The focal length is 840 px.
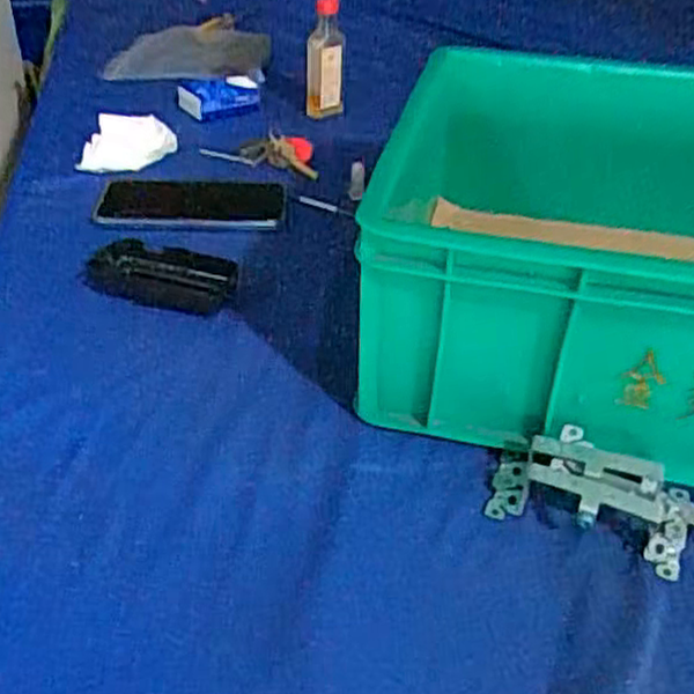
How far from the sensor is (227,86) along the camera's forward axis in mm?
851

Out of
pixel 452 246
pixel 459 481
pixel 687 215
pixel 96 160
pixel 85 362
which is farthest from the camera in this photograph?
pixel 96 160

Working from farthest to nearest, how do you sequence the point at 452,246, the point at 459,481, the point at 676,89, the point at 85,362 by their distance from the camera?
the point at 676,89 → the point at 85,362 → the point at 459,481 → the point at 452,246

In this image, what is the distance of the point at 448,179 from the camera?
656mm

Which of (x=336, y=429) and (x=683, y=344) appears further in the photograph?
(x=336, y=429)

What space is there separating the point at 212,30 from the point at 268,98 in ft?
0.647

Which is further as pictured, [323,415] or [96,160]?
[96,160]

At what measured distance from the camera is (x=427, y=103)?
1.984 ft

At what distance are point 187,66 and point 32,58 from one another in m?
0.681

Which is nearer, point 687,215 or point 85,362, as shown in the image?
point 85,362

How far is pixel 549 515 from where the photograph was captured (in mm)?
474

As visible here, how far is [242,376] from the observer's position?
0.546 metres

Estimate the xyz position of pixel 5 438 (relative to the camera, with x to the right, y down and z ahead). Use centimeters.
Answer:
(-20.9, 5.6, 50.1)

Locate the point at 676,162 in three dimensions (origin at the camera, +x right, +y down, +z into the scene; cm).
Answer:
(25.2, -14.2, 65.2)

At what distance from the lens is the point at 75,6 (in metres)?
1.461

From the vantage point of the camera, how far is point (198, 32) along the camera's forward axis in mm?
1004

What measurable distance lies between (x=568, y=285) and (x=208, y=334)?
10.15 inches

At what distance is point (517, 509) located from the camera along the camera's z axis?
47.7 cm

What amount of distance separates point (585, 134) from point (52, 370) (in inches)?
16.64

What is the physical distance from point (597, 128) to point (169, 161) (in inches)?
15.24

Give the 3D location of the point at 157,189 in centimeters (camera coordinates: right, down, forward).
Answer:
(-16.8, -14.0, 73.2)

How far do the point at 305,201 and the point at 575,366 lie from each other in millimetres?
343

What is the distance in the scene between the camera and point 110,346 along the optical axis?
56.9cm
